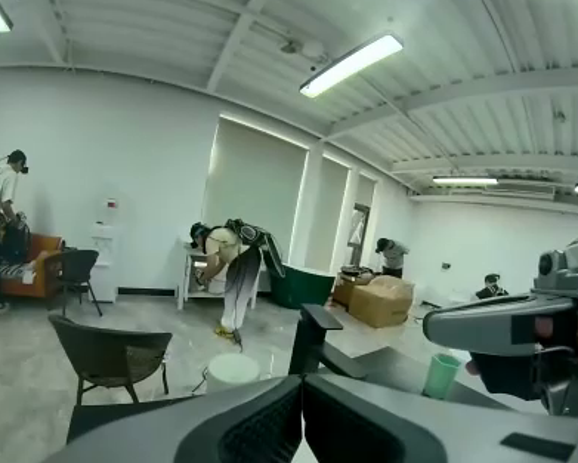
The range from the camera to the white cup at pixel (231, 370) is 0.29m.
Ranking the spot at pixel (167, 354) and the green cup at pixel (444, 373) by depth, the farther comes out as the spot at pixel (167, 354).
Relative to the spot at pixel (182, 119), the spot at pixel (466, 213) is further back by 1.34m.
